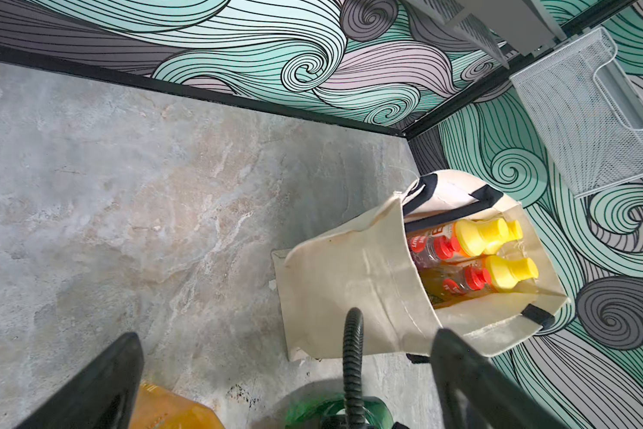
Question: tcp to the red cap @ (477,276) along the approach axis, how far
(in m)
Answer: 0.247

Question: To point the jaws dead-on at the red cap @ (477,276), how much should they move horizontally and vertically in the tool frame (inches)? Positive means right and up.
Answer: [10.8, -8.7]

